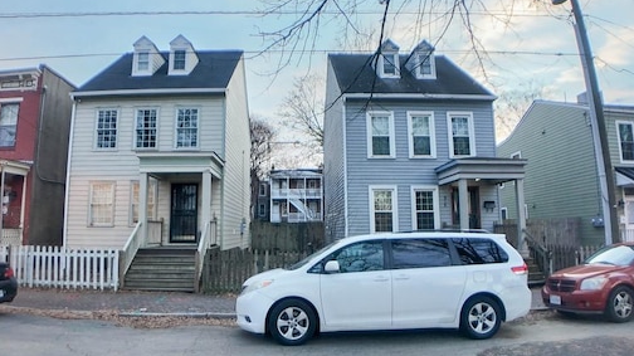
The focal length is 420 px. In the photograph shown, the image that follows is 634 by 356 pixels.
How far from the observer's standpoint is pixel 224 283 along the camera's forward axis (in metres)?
11.4

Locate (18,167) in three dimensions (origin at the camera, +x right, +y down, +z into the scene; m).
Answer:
(-11.38, -0.38, 15.49)

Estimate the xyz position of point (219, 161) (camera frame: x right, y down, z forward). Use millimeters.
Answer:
(-3558, -592, 15234)

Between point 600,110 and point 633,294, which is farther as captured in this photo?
point 600,110

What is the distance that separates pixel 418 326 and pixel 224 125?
11.3m

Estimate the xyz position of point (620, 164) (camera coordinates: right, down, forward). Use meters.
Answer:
(12.99, -0.58, 19.01)

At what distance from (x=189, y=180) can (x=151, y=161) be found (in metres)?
2.12

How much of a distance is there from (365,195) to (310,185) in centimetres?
3268

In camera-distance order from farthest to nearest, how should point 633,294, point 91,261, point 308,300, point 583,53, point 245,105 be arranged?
1. point 245,105
2. point 91,261
3. point 583,53
4. point 633,294
5. point 308,300

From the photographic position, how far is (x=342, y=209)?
17.3 m

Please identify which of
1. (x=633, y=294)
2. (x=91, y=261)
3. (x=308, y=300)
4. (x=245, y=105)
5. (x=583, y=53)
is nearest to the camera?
(x=308, y=300)

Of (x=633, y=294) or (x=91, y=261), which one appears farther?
(x=91, y=261)

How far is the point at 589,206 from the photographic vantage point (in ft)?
62.4

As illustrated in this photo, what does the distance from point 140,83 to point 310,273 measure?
12976 mm

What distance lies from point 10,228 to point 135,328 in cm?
1189

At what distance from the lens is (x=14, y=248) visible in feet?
38.2

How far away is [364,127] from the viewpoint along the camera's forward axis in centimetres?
1698

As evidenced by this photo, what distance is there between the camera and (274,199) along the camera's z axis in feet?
158

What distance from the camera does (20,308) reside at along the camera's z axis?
350 inches

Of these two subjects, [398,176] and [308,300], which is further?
[398,176]

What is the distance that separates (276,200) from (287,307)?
41946 millimetres

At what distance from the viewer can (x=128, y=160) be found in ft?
51.5

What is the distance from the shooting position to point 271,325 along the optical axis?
21.0ft
